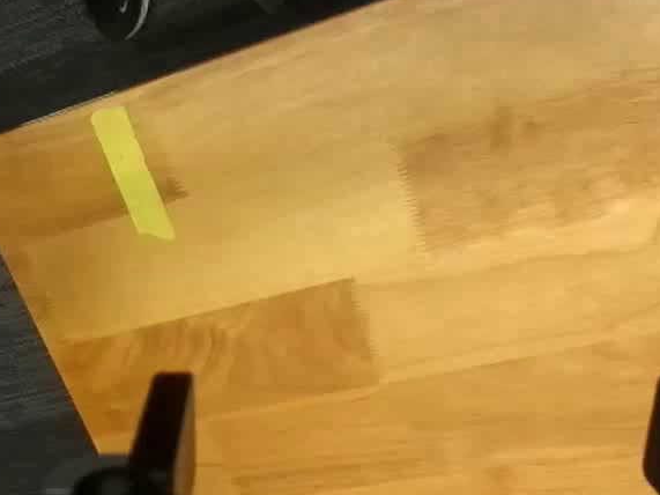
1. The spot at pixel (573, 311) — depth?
It's 51.2 centimeters away.
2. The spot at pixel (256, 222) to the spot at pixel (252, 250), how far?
roughly 1.9 centimeters
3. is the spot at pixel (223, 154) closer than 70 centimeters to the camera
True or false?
True.
